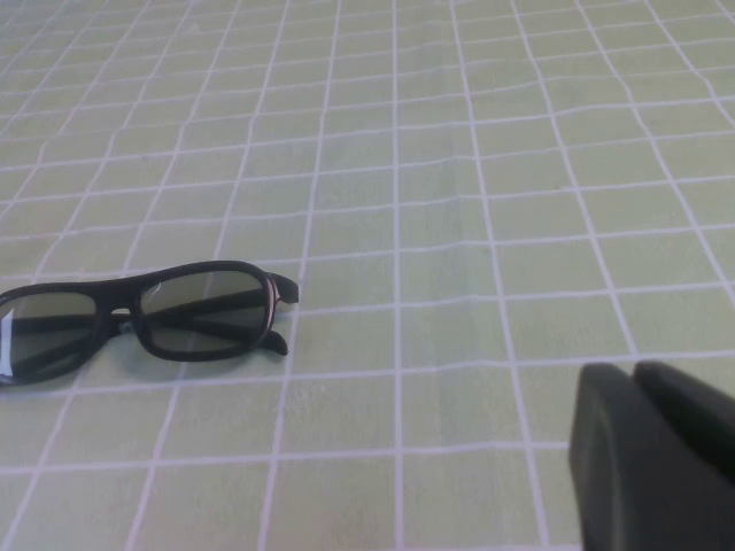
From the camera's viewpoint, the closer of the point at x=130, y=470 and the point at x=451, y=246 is the point at x=130, y=470.
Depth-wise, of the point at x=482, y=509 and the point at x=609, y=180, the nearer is the point at x=482, y=509.
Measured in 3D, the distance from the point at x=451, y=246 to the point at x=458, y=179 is seven centimetres.
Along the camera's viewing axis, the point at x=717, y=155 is forty-one centimetres out.
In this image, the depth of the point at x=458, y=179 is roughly forty-three centimetres.
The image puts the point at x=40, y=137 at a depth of fifty-four centimetres.
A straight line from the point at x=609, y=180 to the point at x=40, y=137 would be forty-two centimetres long.
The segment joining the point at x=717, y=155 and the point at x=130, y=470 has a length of thirty-six centimetres.
